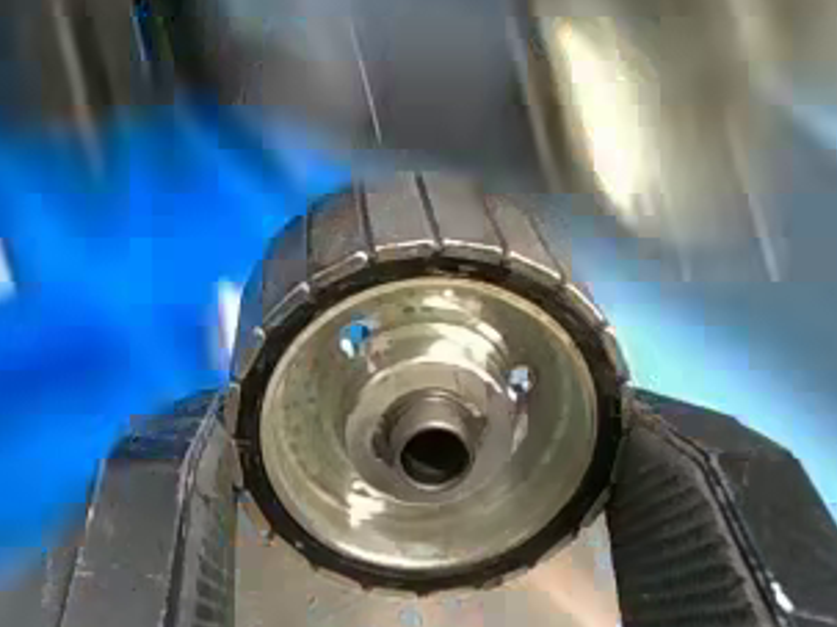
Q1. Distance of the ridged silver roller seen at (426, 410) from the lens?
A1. The depth is 9.0 cm.

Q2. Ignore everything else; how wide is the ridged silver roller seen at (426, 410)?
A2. Somewhere near 3.2 cm.

